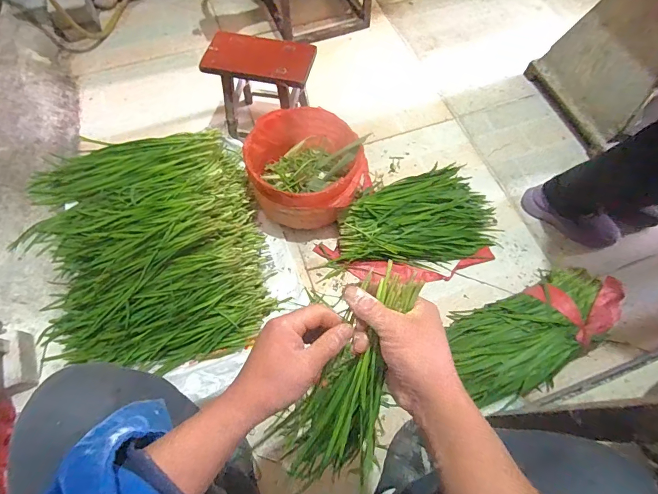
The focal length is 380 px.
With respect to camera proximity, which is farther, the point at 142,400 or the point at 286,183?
the point at 286,183

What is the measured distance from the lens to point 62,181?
1.07 metres

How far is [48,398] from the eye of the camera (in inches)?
16.01

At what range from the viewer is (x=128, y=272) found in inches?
34.16

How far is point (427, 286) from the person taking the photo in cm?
95.7

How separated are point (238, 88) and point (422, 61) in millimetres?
644

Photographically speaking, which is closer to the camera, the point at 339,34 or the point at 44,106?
the point at 44,106

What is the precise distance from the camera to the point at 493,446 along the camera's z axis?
323 millimetres

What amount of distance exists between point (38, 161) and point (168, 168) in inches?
16.03

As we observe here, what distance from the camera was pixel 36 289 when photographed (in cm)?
93.2

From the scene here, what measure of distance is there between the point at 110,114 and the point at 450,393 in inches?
53.02

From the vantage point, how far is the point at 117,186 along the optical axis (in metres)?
1.03

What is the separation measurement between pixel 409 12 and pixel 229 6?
2.232 feet

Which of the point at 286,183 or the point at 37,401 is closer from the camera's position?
the point at 37,401

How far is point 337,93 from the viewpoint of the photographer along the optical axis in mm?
1233

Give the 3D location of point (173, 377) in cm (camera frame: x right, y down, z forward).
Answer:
(-31.8, 26.8, 77.7)

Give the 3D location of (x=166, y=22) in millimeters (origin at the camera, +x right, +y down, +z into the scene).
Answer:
(-610, -844, 1423)

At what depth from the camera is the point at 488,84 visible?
1.23m

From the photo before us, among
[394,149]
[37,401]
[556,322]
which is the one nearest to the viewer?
[37,401]

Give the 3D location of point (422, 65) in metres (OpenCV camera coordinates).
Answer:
(0.319, -0.620, 1.294)

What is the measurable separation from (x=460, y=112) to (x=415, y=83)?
18.5 centimetres

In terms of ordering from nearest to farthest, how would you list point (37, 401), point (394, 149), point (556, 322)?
point (37, 401), point (556, 322), point (394, 149)

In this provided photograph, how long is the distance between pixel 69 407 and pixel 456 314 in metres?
0.77
